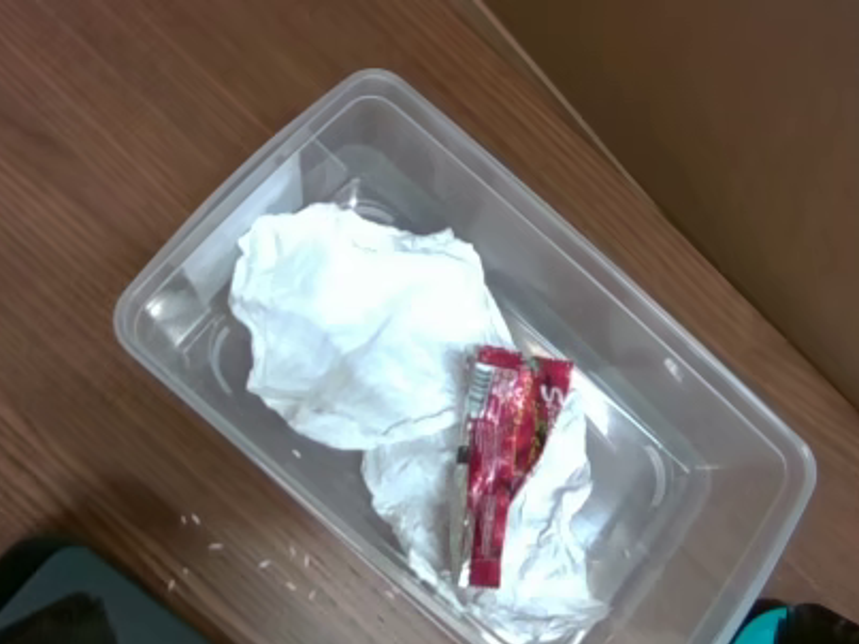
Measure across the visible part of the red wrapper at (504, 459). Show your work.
Actual size ~ 13.1 cm
Edge pixels: (480, 584), (524, 356)
Size in the image = sqrt((524 - 480)**2 + (584 - 356)**2) = 232 px
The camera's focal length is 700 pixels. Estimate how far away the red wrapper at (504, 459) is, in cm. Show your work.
Depth = focal length * actual size / size in the image = 700 * 13.1 / 232 = 39.5 cm
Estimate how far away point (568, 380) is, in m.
0.392
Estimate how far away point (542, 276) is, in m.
0.404
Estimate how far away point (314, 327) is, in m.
0.396
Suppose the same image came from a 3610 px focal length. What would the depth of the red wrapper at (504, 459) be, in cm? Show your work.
Depth = focal length * actual size / size in the image = 3610 * 13.1 / 232 = 203.8 cm
